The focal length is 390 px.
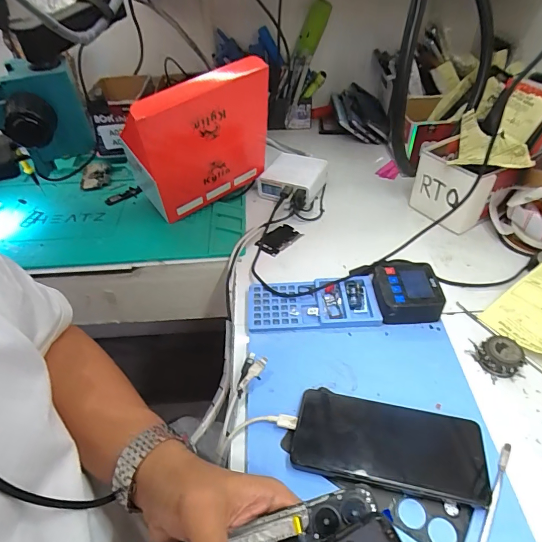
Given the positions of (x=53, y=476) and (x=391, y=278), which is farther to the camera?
(x=391, y=278)

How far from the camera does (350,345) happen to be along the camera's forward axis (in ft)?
1.372

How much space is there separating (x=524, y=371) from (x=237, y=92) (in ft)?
1.593

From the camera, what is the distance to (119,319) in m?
0.599

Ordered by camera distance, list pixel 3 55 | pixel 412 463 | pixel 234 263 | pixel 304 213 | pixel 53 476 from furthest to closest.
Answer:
pixel 3 55
pixel 304 213
pixel 234 263
pixel 412 463
pixel 53 476

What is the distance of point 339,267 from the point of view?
0.512 m

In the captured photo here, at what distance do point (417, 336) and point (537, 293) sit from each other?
0.150 metres

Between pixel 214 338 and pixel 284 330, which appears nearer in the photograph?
pixel 284 330

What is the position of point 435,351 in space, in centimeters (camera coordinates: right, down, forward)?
(17.6, 8.6, 40.6)

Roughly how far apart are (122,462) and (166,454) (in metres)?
0.037

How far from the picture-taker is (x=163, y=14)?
695mm

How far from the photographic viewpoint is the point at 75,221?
0.614 m

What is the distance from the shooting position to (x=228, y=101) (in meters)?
0.561

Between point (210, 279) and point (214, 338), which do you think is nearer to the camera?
point (210, 279)

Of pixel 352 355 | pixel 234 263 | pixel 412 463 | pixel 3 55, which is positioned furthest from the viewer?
pixel 3 55

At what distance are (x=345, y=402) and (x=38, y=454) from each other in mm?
248

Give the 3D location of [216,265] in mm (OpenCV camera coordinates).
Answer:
(-73, -6, 537)

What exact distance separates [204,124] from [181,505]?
0.407 meters

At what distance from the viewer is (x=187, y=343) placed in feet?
4.379

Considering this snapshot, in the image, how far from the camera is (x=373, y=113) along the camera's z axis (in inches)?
31.98

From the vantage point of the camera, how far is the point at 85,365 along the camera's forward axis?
0.377 metres

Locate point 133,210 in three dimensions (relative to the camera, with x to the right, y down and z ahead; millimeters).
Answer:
(-213, -92, 626)

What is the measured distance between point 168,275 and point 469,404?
0.399 metres
